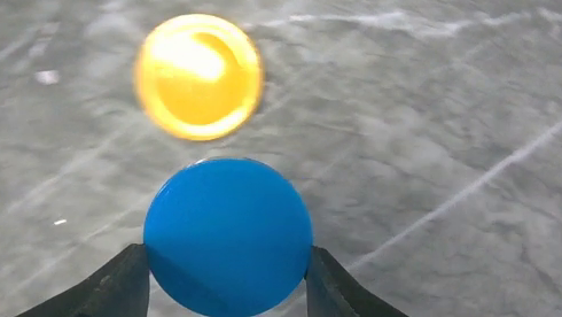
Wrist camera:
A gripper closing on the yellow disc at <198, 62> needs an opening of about five centimetres.
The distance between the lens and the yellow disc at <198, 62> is twenty centimetres.
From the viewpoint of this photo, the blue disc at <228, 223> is fourteen centimetres away.
